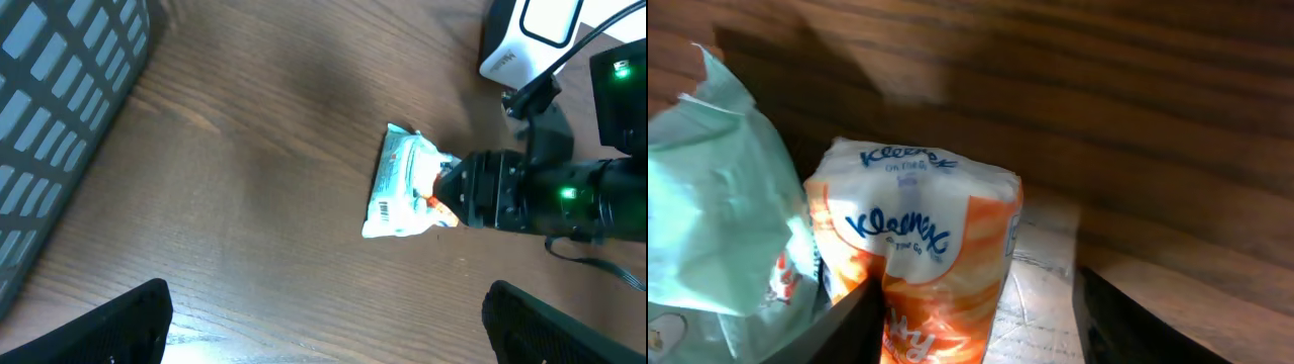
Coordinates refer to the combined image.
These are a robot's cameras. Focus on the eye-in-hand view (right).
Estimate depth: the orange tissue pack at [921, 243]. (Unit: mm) 79 mm.
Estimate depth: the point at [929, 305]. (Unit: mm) 82 mm.
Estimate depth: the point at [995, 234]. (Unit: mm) 81 mm.
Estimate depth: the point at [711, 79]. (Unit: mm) 90 mm.
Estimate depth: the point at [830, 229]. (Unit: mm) 84 mm.
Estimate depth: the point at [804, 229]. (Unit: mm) 91 mm.
